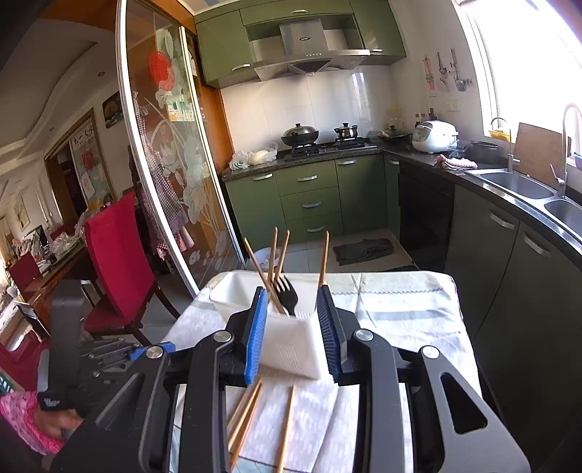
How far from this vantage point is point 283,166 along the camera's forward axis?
1.627m

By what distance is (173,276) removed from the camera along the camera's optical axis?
204.7 centimetres

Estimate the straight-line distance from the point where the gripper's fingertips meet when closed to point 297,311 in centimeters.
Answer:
17.0

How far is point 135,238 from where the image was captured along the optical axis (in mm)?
1062

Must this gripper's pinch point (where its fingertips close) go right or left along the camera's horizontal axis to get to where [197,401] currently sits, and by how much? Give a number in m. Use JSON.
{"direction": "left", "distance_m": 0.028}

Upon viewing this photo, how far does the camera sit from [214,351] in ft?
0.232

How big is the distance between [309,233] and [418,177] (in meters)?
1.041

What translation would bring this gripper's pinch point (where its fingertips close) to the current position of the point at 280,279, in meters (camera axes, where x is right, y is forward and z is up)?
(-0.012, 0.147, -0.013)

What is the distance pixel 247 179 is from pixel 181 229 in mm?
787

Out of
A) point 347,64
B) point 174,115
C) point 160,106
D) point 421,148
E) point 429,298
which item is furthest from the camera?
point 347,64

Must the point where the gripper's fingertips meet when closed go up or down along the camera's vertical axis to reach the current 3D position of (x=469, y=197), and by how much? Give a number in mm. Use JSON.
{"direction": "up", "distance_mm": 212}

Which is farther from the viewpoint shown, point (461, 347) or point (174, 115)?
point (174, 115)

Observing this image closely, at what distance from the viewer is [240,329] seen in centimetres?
8.8

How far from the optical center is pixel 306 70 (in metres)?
1.524

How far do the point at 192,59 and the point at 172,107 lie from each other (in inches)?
28.44

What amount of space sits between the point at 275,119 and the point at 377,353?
2.224m

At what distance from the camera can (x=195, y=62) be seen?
50.56 inches

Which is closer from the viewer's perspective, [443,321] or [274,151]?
[443,321]

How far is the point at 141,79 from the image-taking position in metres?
0.684

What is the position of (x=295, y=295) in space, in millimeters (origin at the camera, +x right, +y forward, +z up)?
(9, 280, -70)

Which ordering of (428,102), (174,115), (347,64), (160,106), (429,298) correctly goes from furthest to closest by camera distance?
(347,64) > (428,102) > (174,115) > (160,106) > (429,298)

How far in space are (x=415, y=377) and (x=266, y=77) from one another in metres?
2.200

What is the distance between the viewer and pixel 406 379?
2.49 inches

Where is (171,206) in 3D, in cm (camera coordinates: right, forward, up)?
(-56.9, 97.6, 16.4)

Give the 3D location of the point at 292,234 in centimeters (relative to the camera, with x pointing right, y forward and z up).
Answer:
(3.0, 191.6, 4.6)

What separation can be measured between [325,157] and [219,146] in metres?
0.905

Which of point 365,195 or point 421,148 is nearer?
point 421,148
